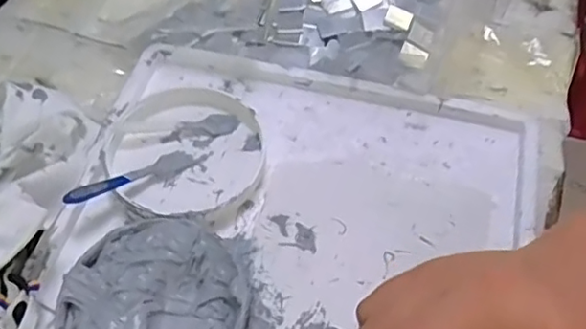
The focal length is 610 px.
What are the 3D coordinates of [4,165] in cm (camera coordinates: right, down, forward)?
(-16.2, 0.1, 34.4)

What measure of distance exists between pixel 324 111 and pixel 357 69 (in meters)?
0.043

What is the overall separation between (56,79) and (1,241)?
0.174m

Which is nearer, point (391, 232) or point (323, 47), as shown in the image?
point (391, 232)

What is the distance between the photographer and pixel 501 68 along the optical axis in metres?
0.459

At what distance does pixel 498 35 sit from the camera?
470mm

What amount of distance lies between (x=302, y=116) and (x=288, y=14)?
109 mm

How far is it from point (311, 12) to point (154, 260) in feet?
0.798

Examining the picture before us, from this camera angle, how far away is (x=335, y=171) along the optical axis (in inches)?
15.21

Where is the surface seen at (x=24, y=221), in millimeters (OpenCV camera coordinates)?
(-141, 30, 323)

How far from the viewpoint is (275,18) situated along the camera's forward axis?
48.1cm

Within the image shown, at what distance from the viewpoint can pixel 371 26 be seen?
0.464m

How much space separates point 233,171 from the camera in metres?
0.385

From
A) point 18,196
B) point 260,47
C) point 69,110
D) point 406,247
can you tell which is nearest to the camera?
point 18,196

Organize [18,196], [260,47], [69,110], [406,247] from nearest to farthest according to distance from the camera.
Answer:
[18,196] < [406,247] < [69,110] < [260,47]

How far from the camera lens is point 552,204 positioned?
0.400m

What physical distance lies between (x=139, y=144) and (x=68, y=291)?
0.110 m

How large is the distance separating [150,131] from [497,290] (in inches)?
9.99

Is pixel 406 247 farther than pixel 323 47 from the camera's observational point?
No

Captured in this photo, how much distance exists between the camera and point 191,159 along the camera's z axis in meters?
0.391

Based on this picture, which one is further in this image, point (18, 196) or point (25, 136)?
point (25, 136)

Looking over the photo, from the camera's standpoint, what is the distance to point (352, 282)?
1.137 feet

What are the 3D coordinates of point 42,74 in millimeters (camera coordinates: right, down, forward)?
(-187, -67, 457)
